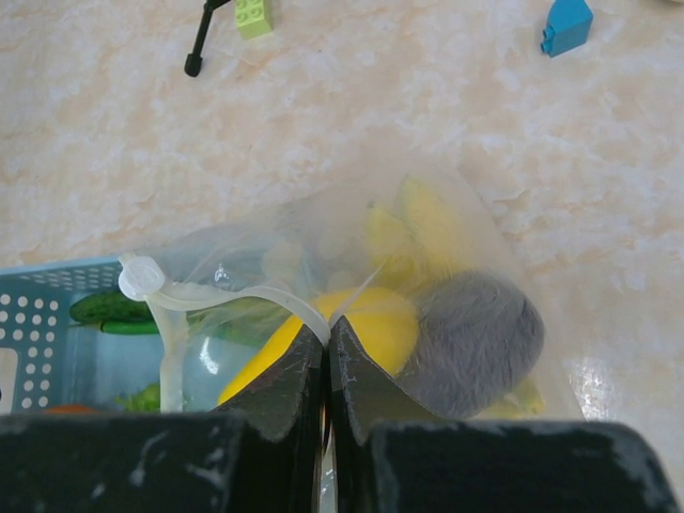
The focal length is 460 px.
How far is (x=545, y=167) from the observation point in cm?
36.2

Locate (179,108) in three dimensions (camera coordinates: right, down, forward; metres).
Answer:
(-0.171, -0.155, 0.482)

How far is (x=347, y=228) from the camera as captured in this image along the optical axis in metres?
0.39

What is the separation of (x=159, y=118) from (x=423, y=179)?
0.956ft

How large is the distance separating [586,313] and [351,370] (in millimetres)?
292

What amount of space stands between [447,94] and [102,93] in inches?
15.15

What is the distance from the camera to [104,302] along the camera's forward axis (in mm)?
412

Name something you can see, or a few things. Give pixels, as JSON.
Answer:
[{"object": "dark eggplant", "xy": [480, 342]}, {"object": "zipper", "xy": [239, 294]}]

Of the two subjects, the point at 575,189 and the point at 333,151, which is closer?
the point at 575,189

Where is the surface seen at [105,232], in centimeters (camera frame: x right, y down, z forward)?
(-24.4, -2.5, 47.3)

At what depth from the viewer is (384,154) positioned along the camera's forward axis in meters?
0.40

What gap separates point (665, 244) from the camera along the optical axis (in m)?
0.33

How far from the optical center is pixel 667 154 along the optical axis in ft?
1.11

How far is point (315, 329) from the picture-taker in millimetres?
128

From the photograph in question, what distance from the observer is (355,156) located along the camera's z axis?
1.348 feet

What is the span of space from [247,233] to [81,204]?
8.18 inches

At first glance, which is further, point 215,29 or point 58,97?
point 58,97

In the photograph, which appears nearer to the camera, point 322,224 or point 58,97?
point 322,224
